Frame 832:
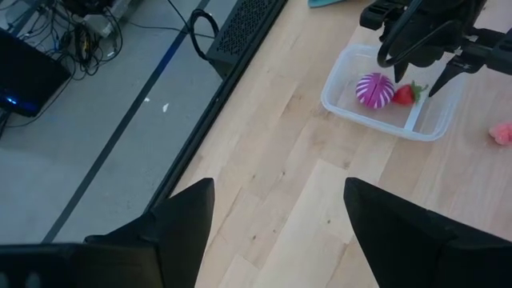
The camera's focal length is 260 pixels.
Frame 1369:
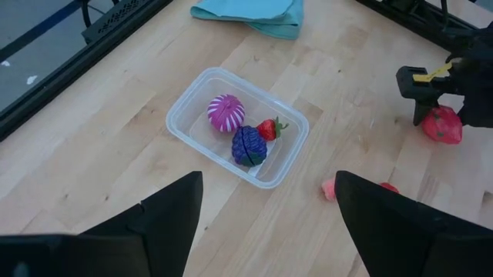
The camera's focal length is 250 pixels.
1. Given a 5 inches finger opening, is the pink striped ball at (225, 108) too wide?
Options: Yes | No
No
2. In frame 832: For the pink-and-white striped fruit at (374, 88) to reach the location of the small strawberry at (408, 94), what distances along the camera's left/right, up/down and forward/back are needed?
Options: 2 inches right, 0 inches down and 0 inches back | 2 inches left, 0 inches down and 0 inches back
2 inches right, 0 inches down and 0 inches back
